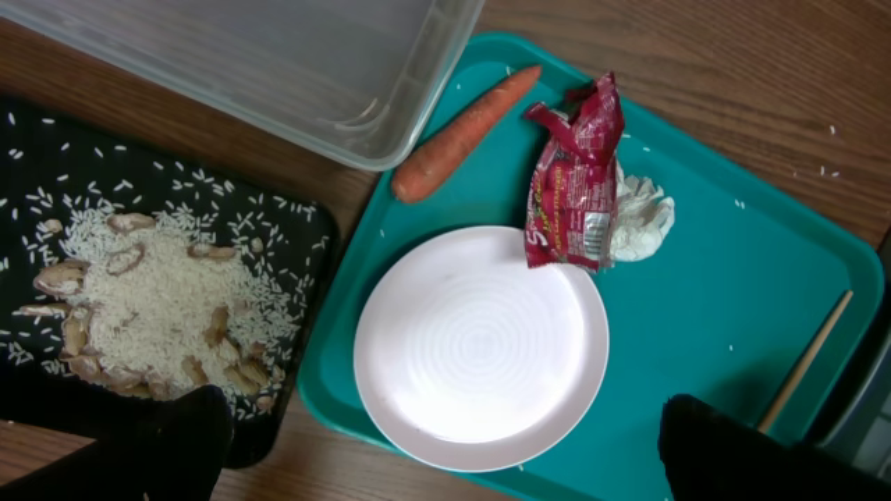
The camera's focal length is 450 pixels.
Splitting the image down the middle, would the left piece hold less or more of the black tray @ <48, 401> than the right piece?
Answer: more
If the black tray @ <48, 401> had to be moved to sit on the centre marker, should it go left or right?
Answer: right
